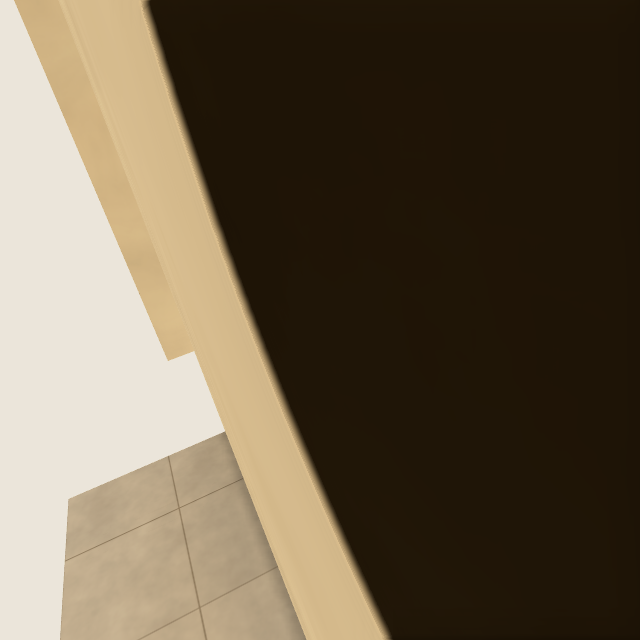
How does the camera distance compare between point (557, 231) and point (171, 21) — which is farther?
point (171, 21)

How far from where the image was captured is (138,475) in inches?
74.87

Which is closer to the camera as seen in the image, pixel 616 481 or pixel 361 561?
pixel 616 481

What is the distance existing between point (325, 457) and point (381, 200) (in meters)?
0.310

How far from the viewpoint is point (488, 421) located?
14.2 cm

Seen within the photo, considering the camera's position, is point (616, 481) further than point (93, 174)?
No

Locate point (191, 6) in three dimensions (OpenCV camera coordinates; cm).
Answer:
(-7.9, -19.2, 28.9)

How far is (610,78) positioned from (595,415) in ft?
0.216

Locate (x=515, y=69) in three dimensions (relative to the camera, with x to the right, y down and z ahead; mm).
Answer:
(37, -47, 88)

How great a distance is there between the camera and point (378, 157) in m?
0.146

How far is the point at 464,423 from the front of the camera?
0.157 metres

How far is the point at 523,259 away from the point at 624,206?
0.027 meters

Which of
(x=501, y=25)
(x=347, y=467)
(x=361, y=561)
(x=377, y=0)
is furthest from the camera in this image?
(x=361, y=561)

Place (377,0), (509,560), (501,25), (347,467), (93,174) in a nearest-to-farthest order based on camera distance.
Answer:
(501,25)
(377,0)
(509,560)
(347,467)
(93,174)

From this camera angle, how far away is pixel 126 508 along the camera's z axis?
176.5 centimetres

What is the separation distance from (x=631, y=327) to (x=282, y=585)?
1541 mm

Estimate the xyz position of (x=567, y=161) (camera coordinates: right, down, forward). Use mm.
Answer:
(45, -29, 85)

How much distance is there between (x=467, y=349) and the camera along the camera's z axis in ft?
0.454

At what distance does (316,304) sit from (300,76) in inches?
4.87

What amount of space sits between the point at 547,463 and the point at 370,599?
42.5 centimetres

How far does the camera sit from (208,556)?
1.528 m

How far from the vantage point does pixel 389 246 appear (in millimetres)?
161

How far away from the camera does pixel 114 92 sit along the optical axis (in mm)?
62
